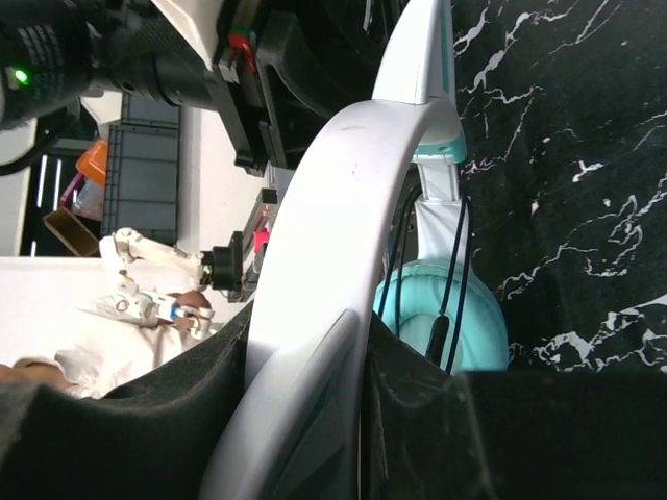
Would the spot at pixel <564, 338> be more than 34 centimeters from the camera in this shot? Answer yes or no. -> no
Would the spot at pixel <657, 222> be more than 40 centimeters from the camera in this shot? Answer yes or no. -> no
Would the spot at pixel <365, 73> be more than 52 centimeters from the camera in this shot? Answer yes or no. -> no
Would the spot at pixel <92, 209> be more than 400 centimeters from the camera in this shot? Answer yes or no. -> no
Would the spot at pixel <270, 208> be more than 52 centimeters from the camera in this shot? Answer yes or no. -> yes
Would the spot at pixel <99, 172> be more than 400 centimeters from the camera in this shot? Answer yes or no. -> no
